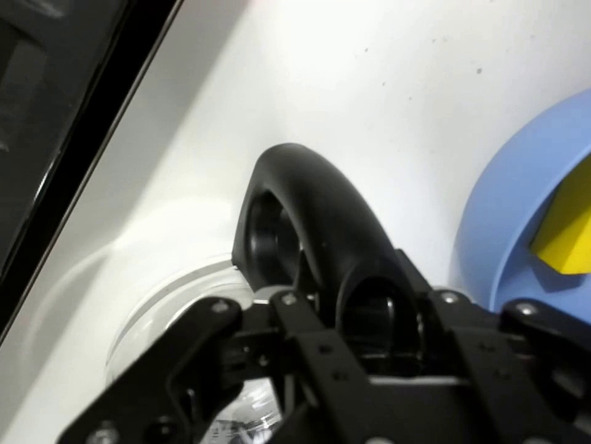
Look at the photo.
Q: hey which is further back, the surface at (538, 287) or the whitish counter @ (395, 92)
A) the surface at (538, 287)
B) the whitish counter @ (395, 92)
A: A
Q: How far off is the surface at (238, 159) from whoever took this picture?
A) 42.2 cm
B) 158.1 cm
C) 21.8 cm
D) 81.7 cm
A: C
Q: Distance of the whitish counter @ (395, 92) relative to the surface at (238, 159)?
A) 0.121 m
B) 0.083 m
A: B
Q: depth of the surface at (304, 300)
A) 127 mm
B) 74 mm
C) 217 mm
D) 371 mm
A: A
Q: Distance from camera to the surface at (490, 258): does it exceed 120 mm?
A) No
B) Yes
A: B
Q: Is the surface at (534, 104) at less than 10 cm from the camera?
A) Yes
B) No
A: B
